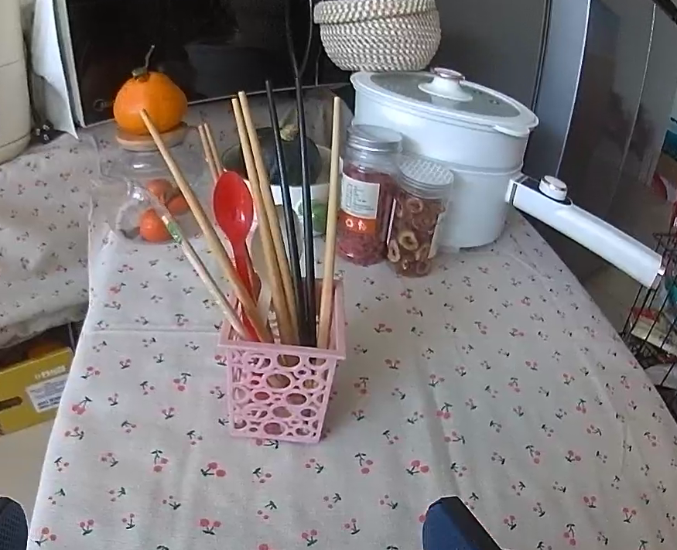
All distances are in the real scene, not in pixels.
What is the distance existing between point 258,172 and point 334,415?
195 millimetres

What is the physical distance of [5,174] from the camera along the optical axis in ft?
1.707

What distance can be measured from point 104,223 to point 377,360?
393 mm

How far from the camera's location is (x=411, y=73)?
0.627 meters

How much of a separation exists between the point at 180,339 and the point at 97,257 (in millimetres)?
234

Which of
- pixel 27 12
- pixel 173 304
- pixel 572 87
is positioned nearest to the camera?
pixel 173 304

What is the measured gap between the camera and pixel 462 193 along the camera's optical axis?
0.532 meters

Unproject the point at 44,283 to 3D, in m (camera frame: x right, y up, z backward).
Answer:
(-0.431, 0.001, -0.610)

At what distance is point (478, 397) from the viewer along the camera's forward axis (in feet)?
1.326

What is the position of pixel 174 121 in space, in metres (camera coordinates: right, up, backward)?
(-0.172, 0.177, -0.489)

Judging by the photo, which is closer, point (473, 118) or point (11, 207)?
point (473, 118)

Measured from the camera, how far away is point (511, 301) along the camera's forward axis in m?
0.532

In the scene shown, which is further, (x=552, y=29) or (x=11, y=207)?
(x=552, y=29)

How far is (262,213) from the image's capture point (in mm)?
309

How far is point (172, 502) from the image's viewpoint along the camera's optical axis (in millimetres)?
280

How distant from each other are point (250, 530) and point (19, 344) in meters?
0.559

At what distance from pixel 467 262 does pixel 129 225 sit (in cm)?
41.2

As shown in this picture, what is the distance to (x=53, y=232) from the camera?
59.4 centimetres

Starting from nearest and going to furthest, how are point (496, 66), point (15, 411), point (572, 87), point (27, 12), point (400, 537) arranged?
1. point (400, 537)
2. point (27, 12)
3. point (15, 411)
4. point (572, 87)
5. point (496, 66)

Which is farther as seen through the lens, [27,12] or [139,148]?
[27,12]

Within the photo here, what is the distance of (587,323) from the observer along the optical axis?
1.705 ft

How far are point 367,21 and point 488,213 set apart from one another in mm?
278

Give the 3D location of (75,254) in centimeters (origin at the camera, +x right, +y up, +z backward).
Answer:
(-38.6, 4.3, -63.1)
